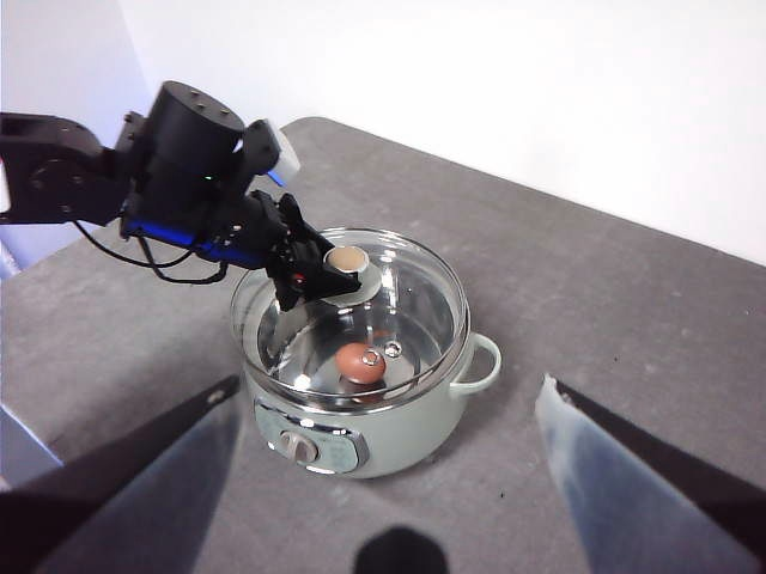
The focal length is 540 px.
The egg @ (362,361) lies ahead of the gripper tips, along the gripper axis, by 393 mm.
In the wrist camera image, pointing straight at the pot @ (394,437) requires the gripper to move down.
The distance from the camera to the pot @ (394,437) is 500 mm.
